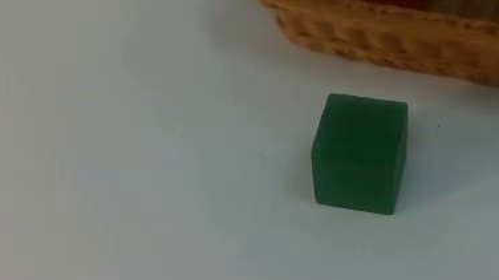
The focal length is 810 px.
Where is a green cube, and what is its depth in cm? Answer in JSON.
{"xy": [358, 151], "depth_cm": 45.6}
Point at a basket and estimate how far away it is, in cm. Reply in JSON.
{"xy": [457, 49], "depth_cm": 51.8}
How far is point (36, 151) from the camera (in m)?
0.54
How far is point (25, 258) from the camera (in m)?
0.48
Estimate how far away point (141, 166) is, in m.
0.53
